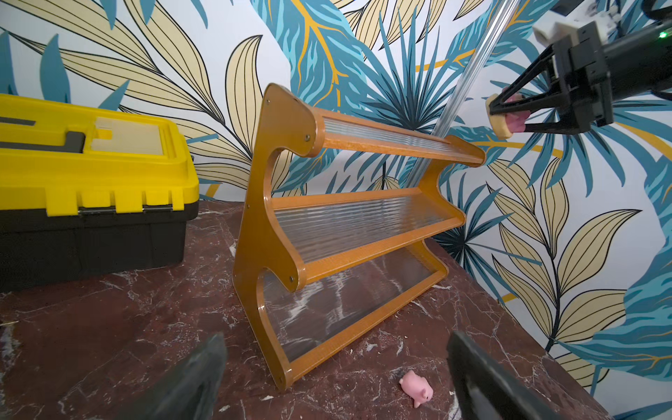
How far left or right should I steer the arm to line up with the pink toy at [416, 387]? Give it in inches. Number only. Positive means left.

-4.8

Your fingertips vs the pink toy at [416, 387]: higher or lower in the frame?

higher

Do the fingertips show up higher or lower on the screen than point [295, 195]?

lower

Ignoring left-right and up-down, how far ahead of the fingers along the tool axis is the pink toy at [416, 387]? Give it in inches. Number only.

5.5

